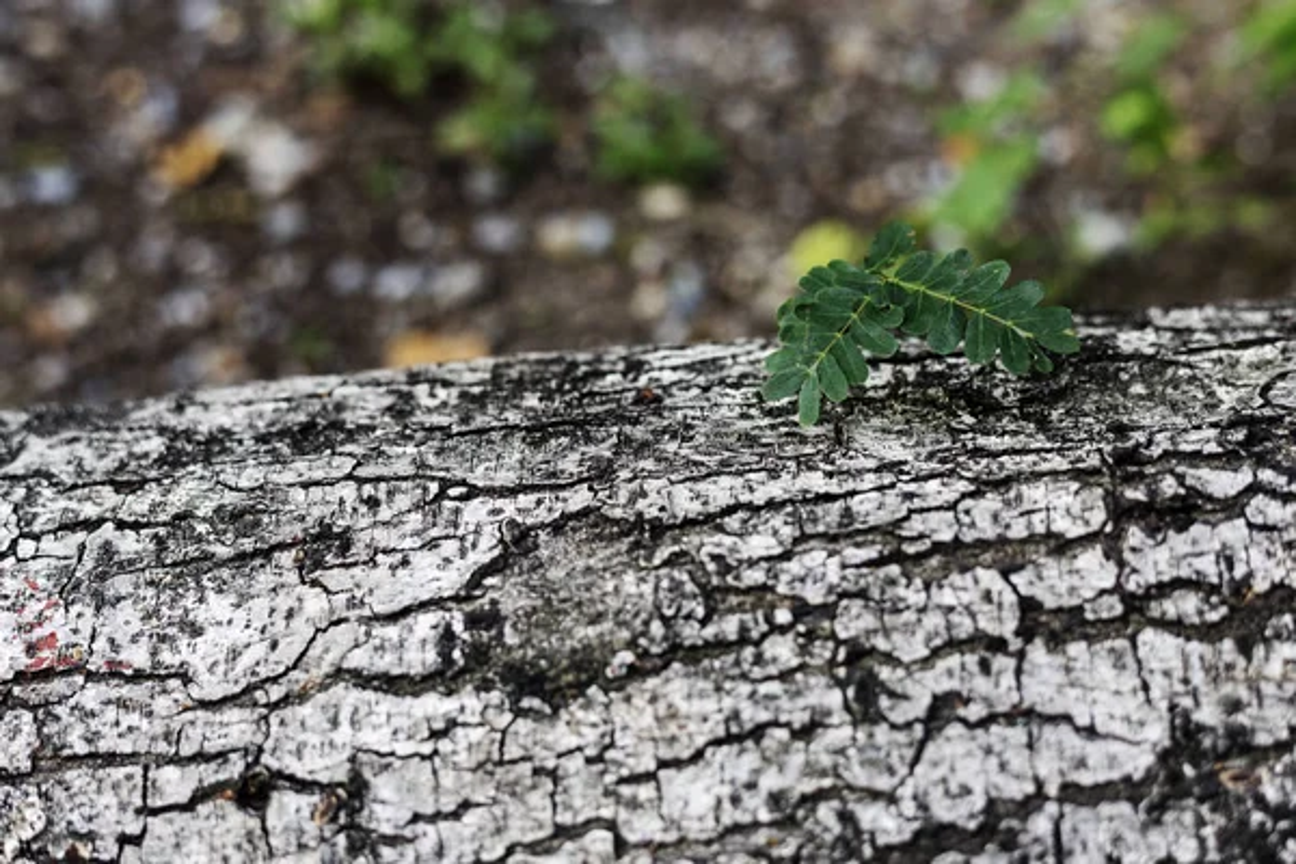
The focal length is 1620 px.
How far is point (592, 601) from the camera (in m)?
0.292
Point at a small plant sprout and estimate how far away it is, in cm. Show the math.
Pixel: (908, 307)
Endpoints: (778, 335), (1068, 309)
Size in the image = √((1068 − 778)² + (335 − 309)²) = 291 px
Physical size ≈ 5.5 cm
Depth = focal length × physical size ÷ size in the image = 1620 × 5.5 ÷ 291 = 30.6 cm
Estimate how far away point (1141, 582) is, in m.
0.286
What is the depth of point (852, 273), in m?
0.311
